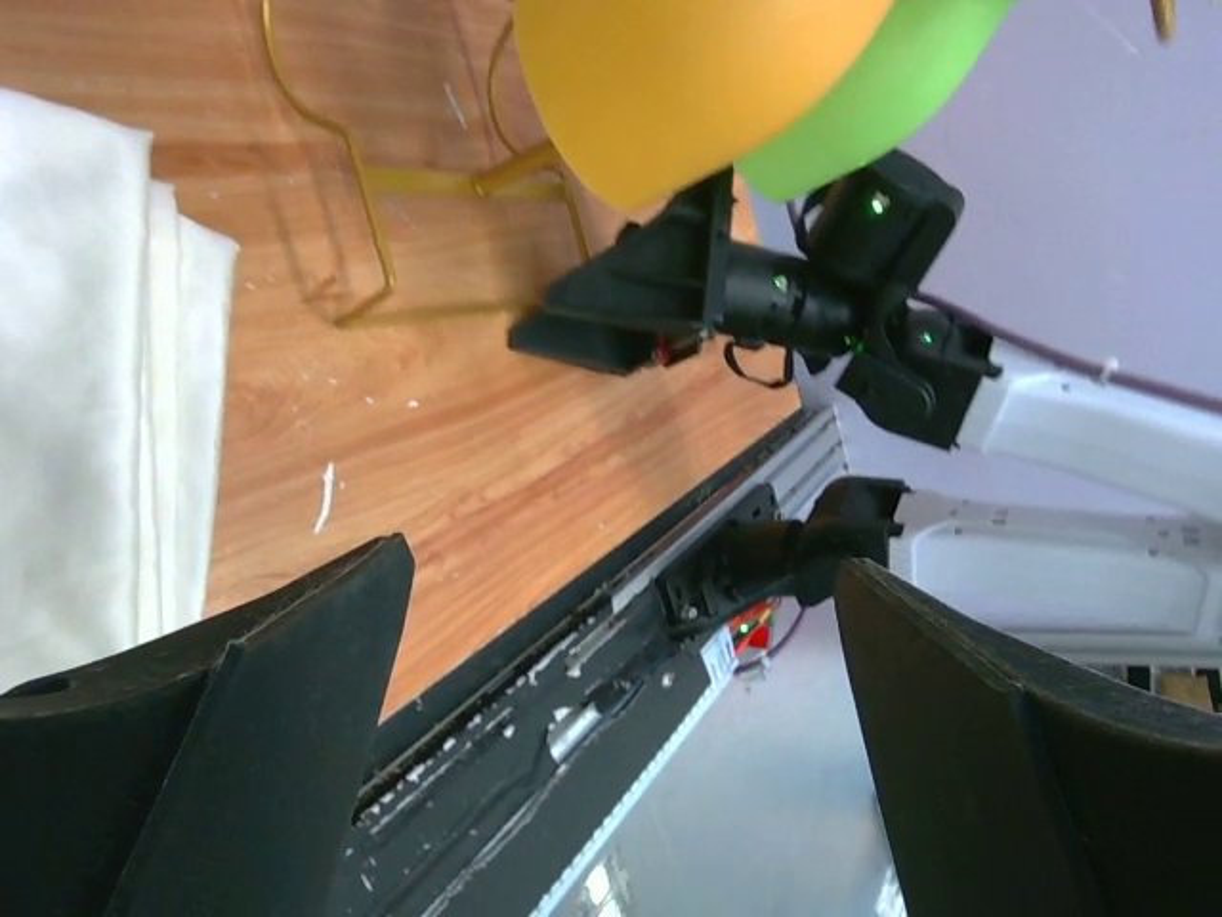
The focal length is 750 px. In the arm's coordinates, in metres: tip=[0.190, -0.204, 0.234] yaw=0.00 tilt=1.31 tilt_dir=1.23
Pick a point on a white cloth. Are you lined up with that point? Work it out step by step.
White cloth: pixel (117, 287)
Where the gripper would land if lowered vertically: (177, 598)
Error right in the image ≈ -0.045 m
Error up in the image ≈ 0.105 m
Image right, in the arm's axes = (cos(yaw), sin(yaw)) = (cos(0.00), sin(0.00)) = (1.000, 0.000)
Image up, in the arm's axes = (-sin(yaw), cos(yaw)) = (0.000, 1.000)
Move = error right * image right + error up * image up = -0.045 * (1.000, 0.000) + 0.105 * (0.000, 1.000) = (-0.045, 0.105) m
Goal = tip + move = (0.190, -0.204) + (-0.045, 0.105) = (0.145, -0.099) m
Length of the move = sqrt((-0.045)^2 + 0.105^2) = 0.114 m
Lined up (within 0.02 m)? 0.114 >= 0.02, so no
